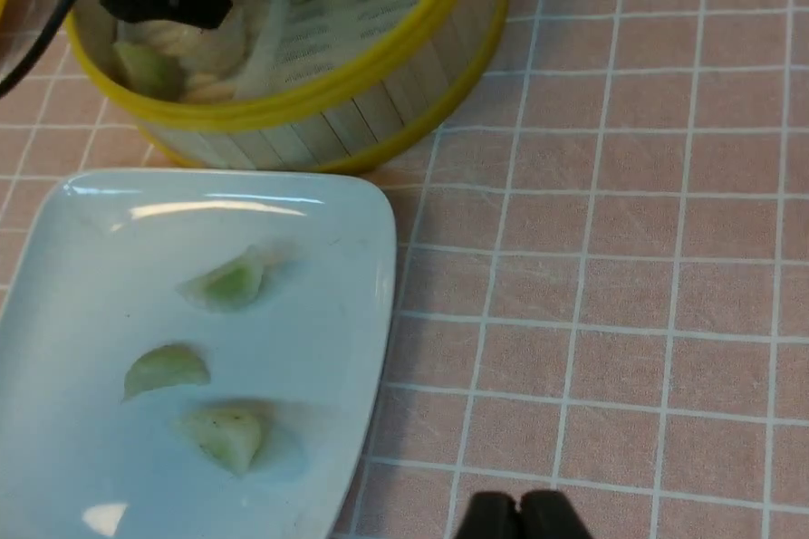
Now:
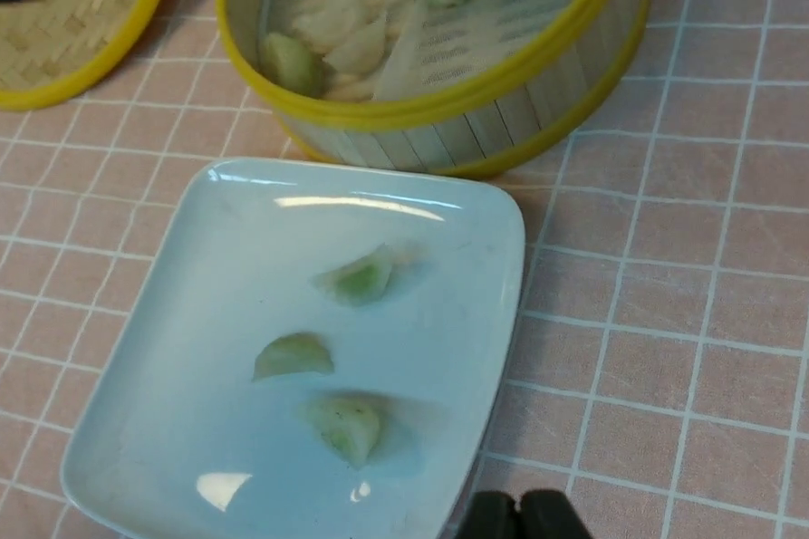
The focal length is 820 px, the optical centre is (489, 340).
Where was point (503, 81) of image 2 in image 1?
[359, 80]
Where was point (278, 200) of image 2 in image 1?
[139, 210]
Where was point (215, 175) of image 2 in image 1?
[70, 189]
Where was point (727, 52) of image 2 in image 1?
[582, 43]
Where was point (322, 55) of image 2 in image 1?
[176, 57]
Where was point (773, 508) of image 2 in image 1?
[649, 484]
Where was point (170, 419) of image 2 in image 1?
[39, 451]
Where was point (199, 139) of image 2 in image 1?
[54, 159]
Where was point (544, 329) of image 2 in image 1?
[420, 328]
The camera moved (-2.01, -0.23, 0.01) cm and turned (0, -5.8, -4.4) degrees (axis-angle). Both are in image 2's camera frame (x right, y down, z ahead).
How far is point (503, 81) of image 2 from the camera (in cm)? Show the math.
In image 1: (359, 80)
Lens distortion: small
Without the rotation = (359, 80) rotated by (0, 5.8, 4.4) degrees = (463, 77)
Shift in x = 463 − 503 = -40 px
Pixels from centre = 463 − 489 = -26 px
Depth = (focal length × move right − pixels from centre × move ahead) / shift = (820 × (-2.01) − (-26) × 0.01) / (-40) = (-1648.2 − (-0.26)) / (-40) = -1647.94 / (-40) = 41.2 cm
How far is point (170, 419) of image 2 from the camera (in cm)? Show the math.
In image 1: (39, 451)
Lens distortion: small
Without the rotation = (39, 451) rotated by (0, 5.8, 4.4) degrees = (135, 416)
Shift in x = 135 − 170 = -35 px
Pixels from centre = 135 − 489 = -354 px
Depth = (focal length × move right − pixels from centre × move ahead) / shift = (820 × (-2.01) − (-354) × 0.01) / (-35) = (-1648.2 − (-3.54)) / (-35) = -1644.66 / (-35) = 47.0 cm
